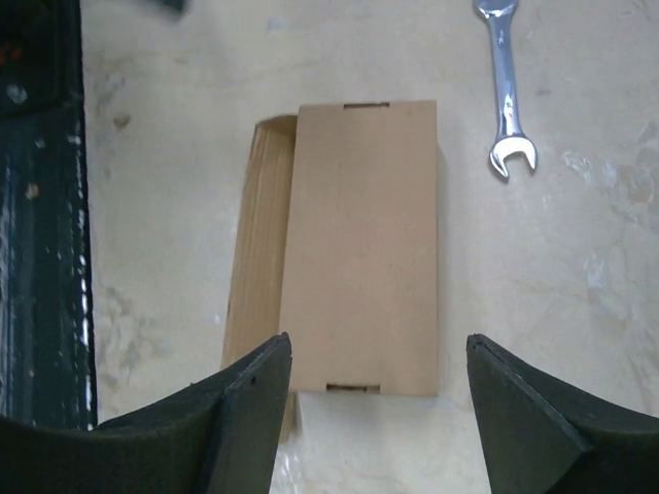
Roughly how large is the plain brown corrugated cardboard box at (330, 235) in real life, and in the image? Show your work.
Physical span ~ 17.7 cm
Edges: (330, 105), (330, 390)
Span in pixels = 390 - 105 = 285 px
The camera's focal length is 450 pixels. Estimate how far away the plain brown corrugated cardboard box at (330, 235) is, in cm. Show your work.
Distance = focal length * physical span / span in pixels = 450 * 17.7 / 285 = 27.9 cm
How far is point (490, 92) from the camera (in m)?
0.338
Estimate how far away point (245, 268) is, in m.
0.276
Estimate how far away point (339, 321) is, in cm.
25.4
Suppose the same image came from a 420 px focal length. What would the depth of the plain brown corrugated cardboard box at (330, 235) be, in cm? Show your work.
Distance = focal length * physical span / span in pixels = 420 * 17.7 / 285 = 26.1 cm
